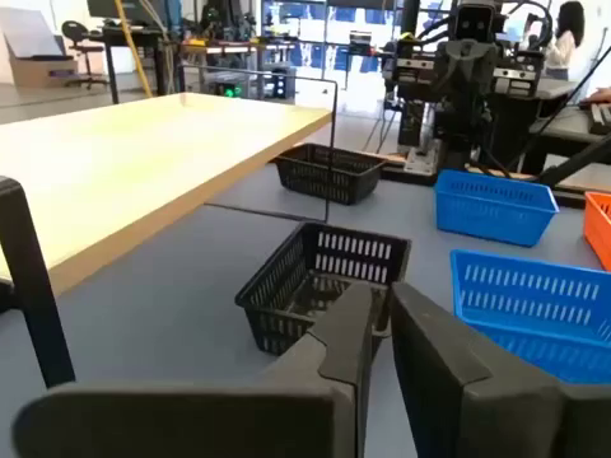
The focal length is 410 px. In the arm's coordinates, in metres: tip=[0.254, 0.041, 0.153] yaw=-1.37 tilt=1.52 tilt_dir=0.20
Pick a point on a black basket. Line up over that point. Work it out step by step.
Black basket: pixel (329, 256)
Going straight down, the gripper lands: below the picture
Offset right in the picture ≈ -0.011 m
Offset up in the picture ≈ 0.285 m
Picture right, in the arm's axes = (cos(yaw), sin(yaw)) = (cos(-1.37), sin(-1.37)) = (0.199, -0.980)
Picture up, in the arm's axes = (-sin(yaw), cos(yaw)) = (0.980, 0.199)
Move = offset right · picture right + offset up · picture up = -0.011 · (0.199, -0.980) + 0.285 · (0.980, 0.199) = (0.277, 0.067) m
Target = tip + move = (0.254, 0.041) + (0.277, 0.067) = (0.531, 0.108) m
Length of the move = √(0.277² + 0.067²) = 0.285 m
Lined up already (within 0.02 m)? 0.285 ≥ 0.02, so no
